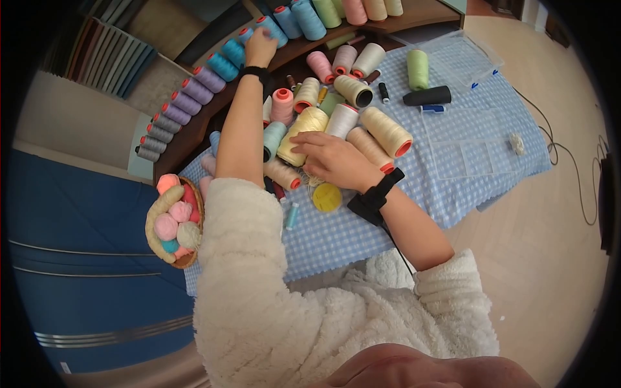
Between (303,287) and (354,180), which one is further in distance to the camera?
(303,287)

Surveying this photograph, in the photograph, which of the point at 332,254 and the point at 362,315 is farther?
the point at 332,254

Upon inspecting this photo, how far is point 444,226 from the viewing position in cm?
32.5

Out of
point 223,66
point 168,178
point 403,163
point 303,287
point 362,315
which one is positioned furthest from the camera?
point 303,287

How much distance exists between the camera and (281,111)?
16.50 inches

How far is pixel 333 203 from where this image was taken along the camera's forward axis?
16.06 inches

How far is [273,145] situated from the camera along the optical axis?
393mm

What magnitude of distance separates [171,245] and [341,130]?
1.808 feet

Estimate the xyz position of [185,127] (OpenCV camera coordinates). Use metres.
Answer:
(-0.419, -0.255, 0.531)

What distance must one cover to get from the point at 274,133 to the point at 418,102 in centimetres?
33.2

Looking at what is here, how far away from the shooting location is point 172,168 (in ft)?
1.769

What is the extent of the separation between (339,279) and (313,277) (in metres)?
0.083

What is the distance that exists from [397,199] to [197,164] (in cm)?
62.6

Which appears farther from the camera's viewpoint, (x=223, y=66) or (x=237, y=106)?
(x=223, y=66)

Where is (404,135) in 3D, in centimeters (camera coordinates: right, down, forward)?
(15.9, -11.8, 30.0)

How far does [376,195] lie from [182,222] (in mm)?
497

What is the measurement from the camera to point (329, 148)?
32.2cm

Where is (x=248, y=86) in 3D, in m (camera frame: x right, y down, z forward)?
(-0.110, -0.208, 0.294)

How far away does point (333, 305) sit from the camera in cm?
25.0

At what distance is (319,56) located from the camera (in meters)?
0.423

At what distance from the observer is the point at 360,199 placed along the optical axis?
1.120 ft

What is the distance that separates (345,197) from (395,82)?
12.19 inches

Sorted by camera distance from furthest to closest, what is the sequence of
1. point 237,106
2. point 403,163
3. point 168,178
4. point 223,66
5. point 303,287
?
point 303,287 → point 168,178 → point 223,66 → point 403,163 → point 237,106
